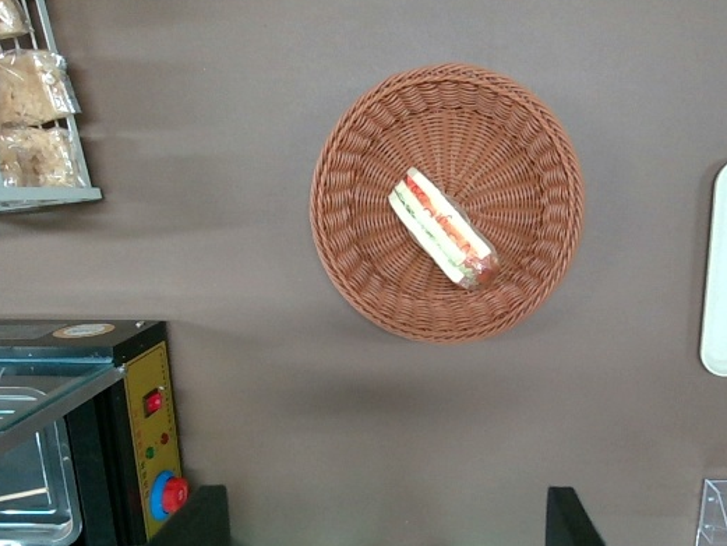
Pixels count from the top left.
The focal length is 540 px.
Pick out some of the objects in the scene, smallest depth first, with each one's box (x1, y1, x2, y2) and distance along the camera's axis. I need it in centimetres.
packaged bread: [388, 168, 500, 290], 55.1 cm
brown wicker basket: [311, 64, 583, 342], 60.2 cm

